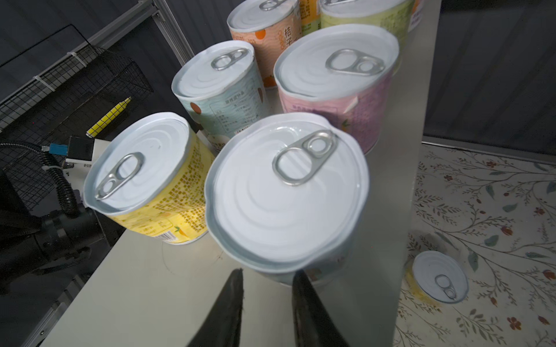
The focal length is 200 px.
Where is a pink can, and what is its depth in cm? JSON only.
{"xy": [333, 70], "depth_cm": 11.7}
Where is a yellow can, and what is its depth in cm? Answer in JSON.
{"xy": [145, 177], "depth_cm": 11.7}
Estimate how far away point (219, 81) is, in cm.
15.2
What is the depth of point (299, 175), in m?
0.09
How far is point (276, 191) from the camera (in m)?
0.09
